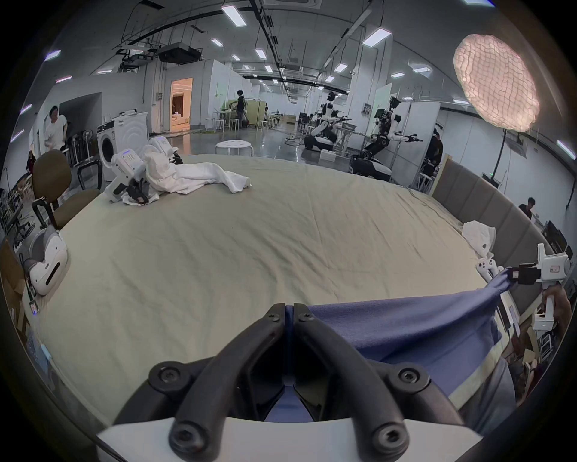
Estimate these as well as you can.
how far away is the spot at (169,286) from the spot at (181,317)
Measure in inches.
2.6
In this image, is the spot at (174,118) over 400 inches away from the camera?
Nope
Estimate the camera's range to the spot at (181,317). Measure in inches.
7.9
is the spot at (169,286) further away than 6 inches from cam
Yep
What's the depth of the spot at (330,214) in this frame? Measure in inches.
20.0
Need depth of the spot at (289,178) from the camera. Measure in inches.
27.5
